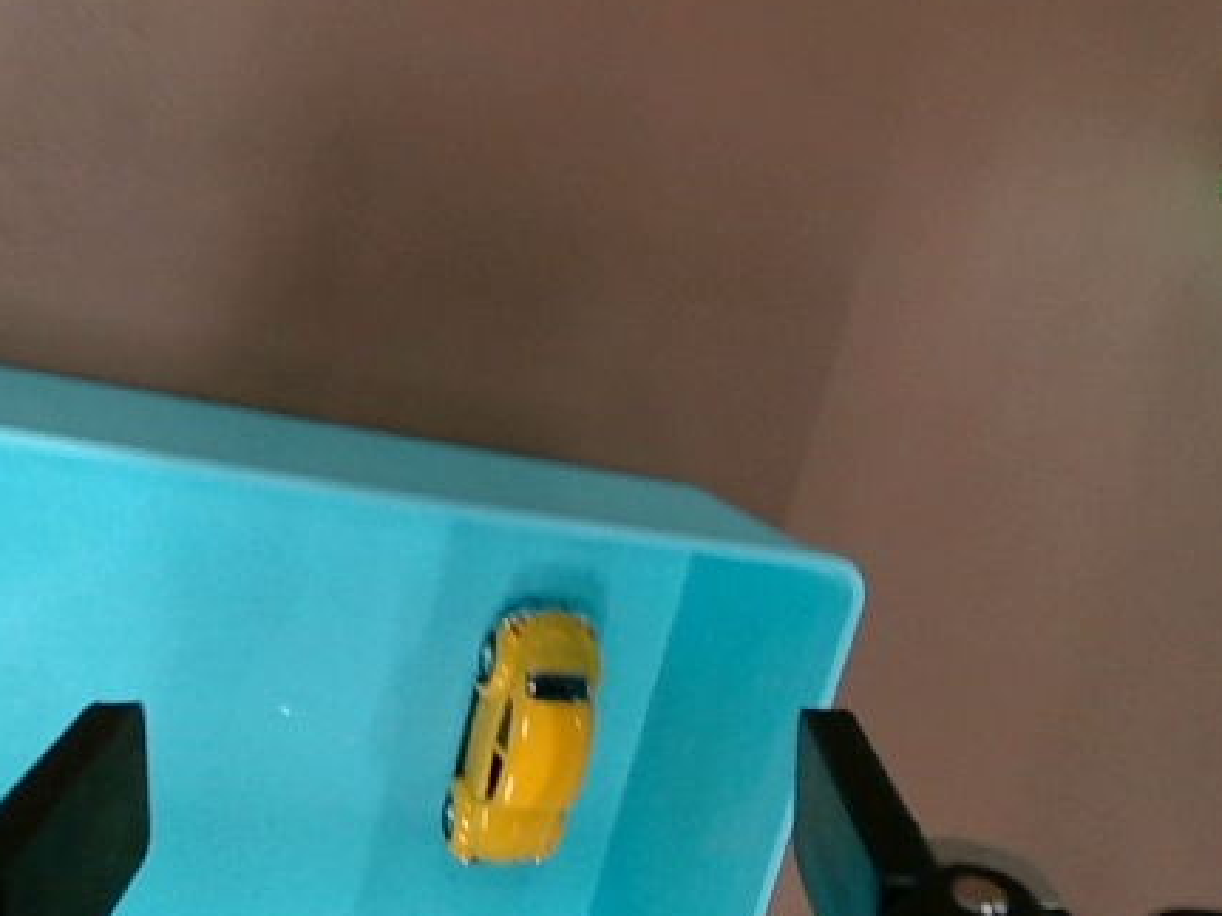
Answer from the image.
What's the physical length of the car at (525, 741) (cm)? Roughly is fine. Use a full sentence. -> Tip to tip, the car at (525, 741) measures about 10 centimetres.
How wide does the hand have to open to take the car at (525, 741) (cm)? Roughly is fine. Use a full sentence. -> The real width of the car at (525, 741) is roughly 5 centimetres.
